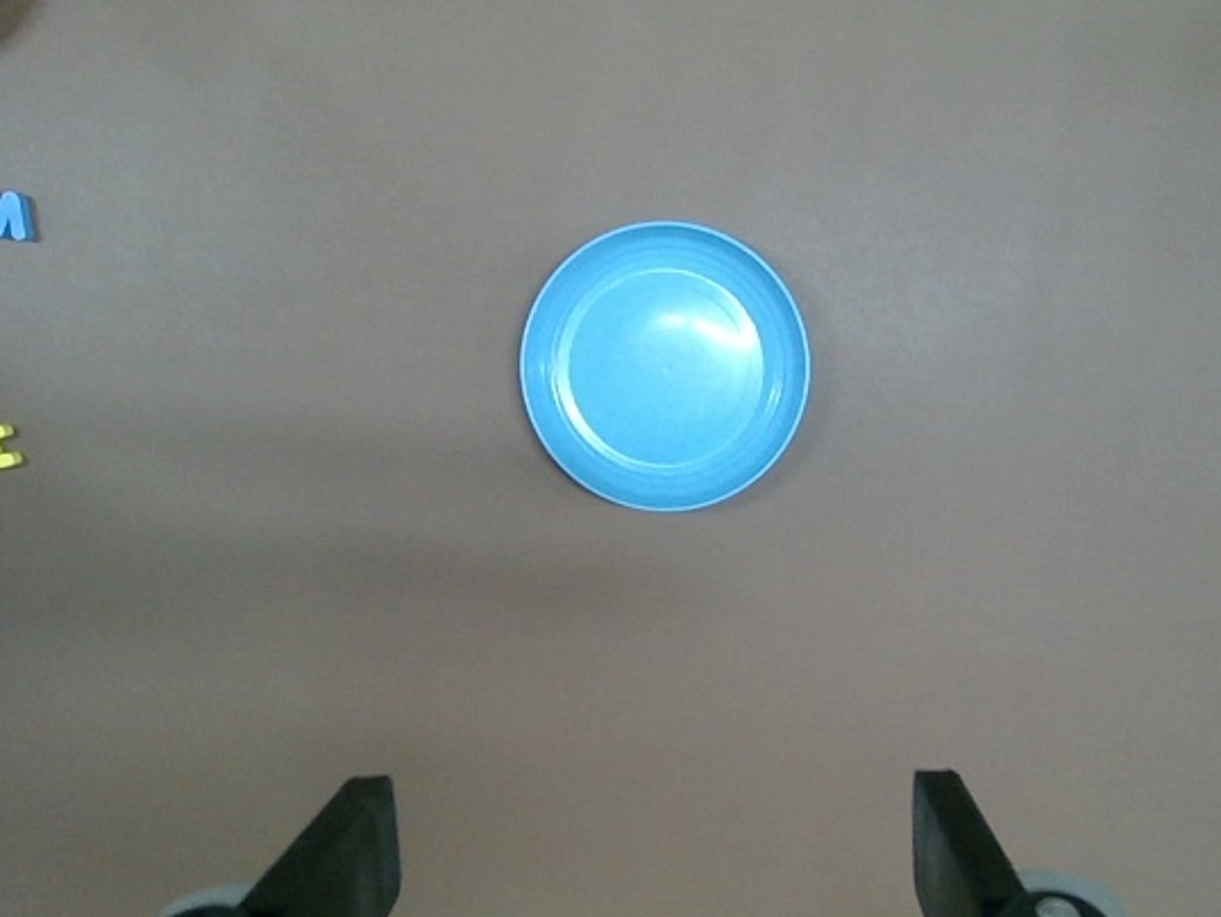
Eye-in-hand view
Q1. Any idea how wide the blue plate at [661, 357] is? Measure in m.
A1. 0.197 m.

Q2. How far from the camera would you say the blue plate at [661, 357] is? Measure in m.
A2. 0.614 m.

